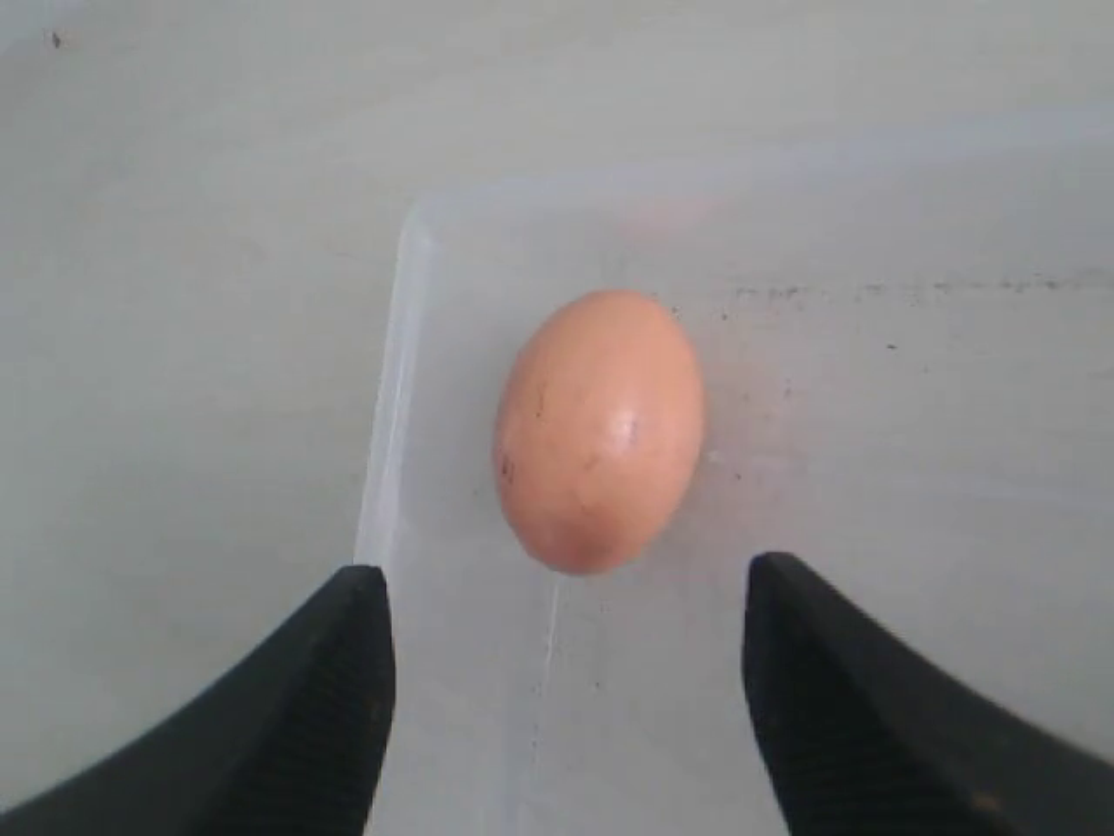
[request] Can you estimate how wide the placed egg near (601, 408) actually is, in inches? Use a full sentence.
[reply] The real width of the placed egg near (601, 408) is roughly 1.6 inches.
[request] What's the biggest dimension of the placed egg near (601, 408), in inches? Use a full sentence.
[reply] The span of the placed egg near (601, 408) along its longest direction is 2.2 inches.
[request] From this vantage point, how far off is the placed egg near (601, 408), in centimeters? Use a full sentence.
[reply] The camera sees the placed egg near (601, 408) at a depth of 15.6 centimeters.
